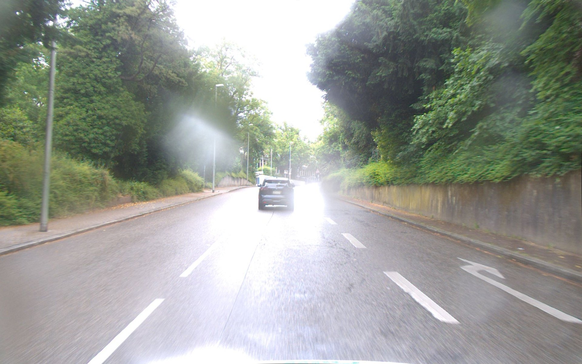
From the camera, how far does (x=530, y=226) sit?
1248cm

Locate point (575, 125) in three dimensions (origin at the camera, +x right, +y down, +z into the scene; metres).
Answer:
(5.94, -1.09, 10.39)

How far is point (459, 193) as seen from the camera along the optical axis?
690 inches

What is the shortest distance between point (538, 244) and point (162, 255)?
849 centimetres

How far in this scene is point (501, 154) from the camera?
564 inches

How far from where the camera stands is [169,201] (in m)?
29.7

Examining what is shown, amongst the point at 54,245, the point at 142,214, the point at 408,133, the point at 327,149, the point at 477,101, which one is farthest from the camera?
the point at 327,149

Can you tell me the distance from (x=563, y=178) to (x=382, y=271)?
5.64m

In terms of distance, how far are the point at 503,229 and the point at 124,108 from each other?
18468 mm

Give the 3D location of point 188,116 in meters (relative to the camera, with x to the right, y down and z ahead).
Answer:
(-7.01, -3.93, 32.08)

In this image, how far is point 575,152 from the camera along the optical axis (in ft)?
34.2

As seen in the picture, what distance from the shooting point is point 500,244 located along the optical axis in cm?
1150

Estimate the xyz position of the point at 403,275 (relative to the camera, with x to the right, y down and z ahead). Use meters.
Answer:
(1.75, 1.49, 7.94)

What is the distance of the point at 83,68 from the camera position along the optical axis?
2427cm

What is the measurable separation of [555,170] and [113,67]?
20.8m

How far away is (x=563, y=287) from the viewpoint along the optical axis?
730 centimetres

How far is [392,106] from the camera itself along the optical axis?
76.0 feet

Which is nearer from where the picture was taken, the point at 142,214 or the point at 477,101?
the point at 477,101

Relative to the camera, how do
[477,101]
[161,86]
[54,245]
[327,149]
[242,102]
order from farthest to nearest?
[242,102] → [327,149] → [161,86] → [477,101] → [54,245]

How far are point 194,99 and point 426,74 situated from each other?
714 inches

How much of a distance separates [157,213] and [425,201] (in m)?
11.8

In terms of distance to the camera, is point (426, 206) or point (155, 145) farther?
point (155, 145)

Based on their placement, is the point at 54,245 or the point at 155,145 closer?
the point at 54,245
